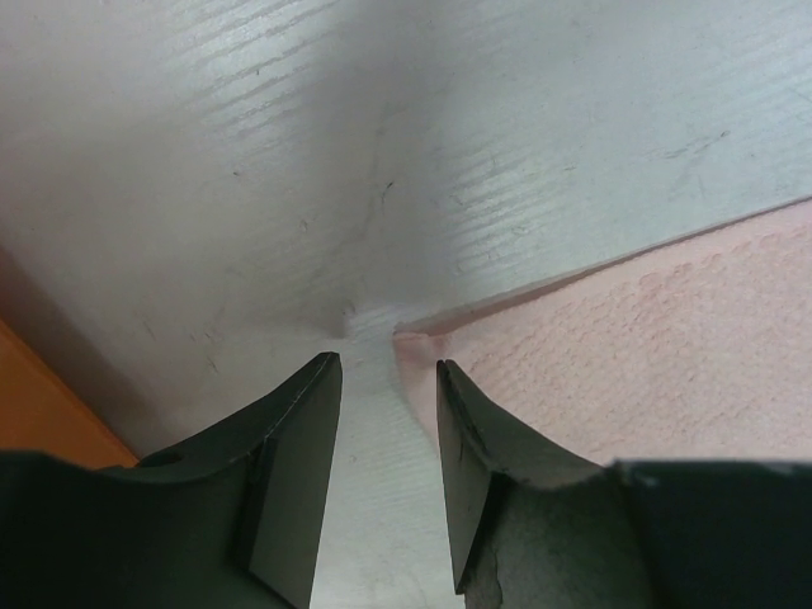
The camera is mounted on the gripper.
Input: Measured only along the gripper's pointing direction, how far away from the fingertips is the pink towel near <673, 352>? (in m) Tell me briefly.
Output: The approach-axis offset between the TCP and the pink towel near <673, 352> is 0.016 m.
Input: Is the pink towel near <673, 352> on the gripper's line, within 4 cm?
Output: No
